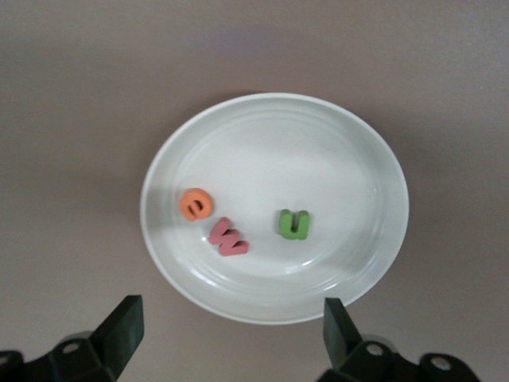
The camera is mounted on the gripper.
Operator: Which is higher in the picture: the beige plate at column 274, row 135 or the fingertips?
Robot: The beige plate at column 274, row 135.
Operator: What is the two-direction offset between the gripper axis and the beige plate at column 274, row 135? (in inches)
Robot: Right: 1 in / up: 4 in.
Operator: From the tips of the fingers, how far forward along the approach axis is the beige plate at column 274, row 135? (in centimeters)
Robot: 7 cm.
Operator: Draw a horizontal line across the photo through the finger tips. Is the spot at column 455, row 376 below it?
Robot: Yes.
